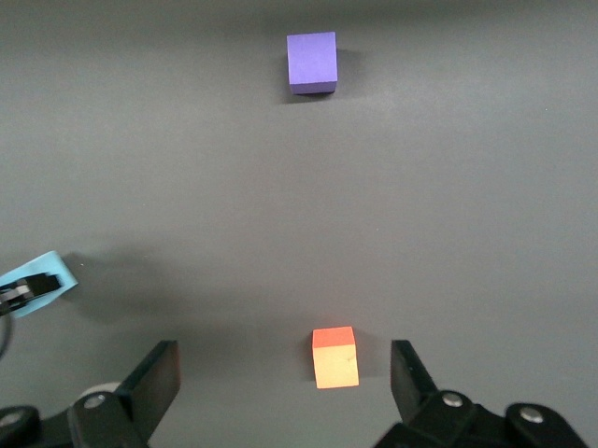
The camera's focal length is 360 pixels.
Input: The purple block width? Measure in cm. Tell me briefly.
Output: The purple block measures 6 centimeters across.
